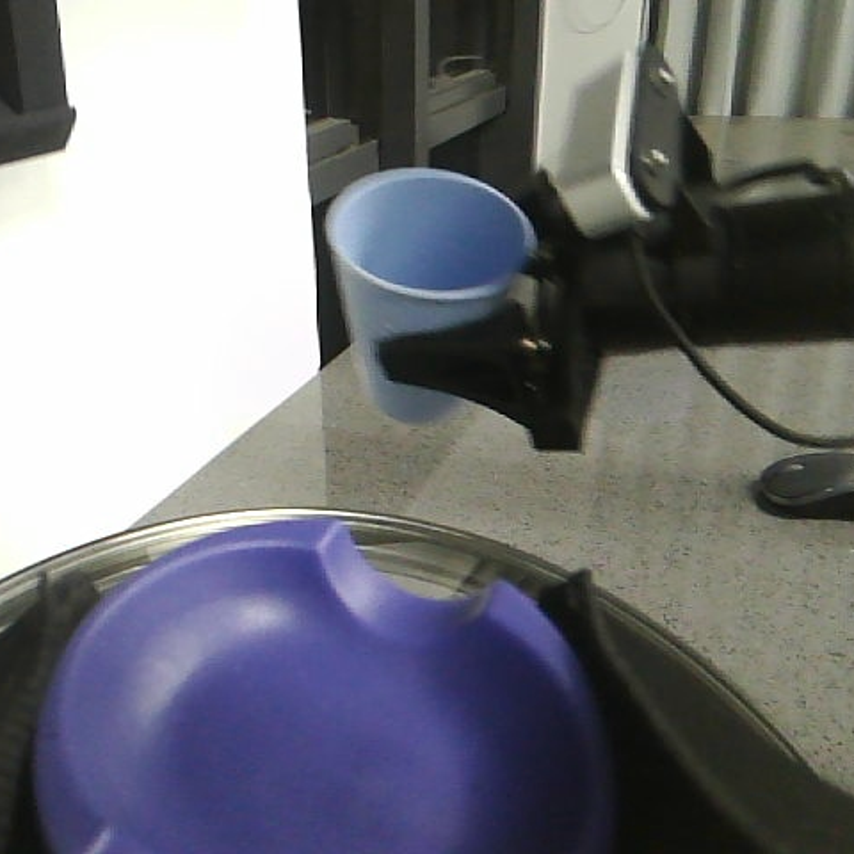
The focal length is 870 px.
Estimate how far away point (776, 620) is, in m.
0.563
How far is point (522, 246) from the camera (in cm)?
38.6
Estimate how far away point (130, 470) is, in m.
0.680
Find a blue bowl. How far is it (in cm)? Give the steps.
Location: (257, 698)
Edges: (52, 686), (588, 686)
Span in pixels = 588 − 52 = 536 px
Real span ≈ 5.1 cm
Distance from the camera = focal length × real span ÷ span in pixels = 870 × 5.1 ÷ 536 = 8.3 cm
